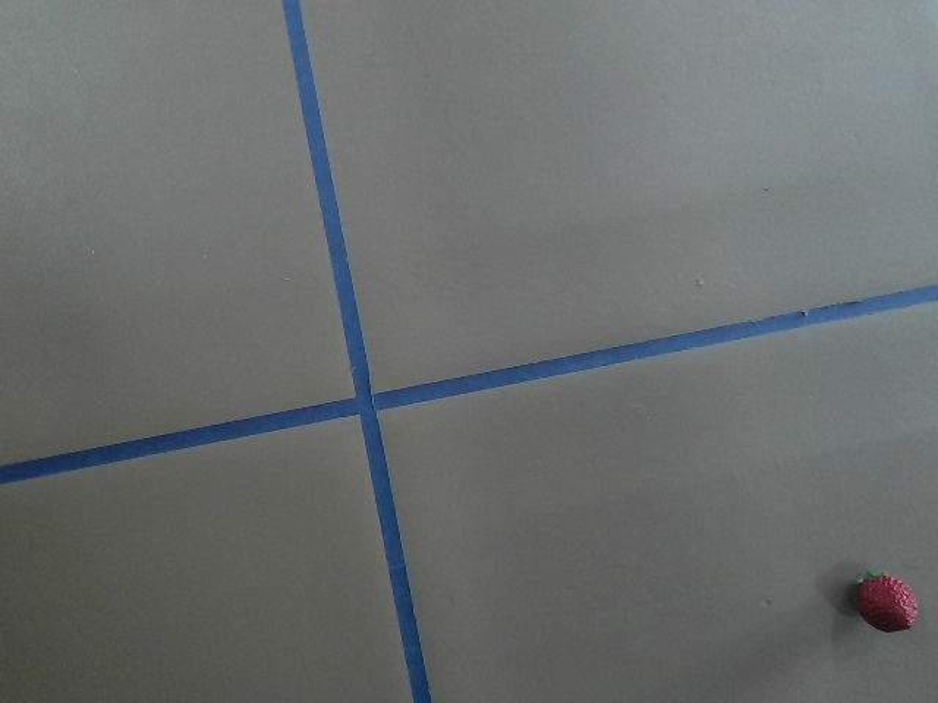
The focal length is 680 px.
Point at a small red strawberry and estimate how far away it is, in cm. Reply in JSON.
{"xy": [887, 604], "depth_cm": 37.3}
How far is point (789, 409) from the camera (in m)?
0.403
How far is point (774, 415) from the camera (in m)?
0.403
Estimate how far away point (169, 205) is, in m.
0.386
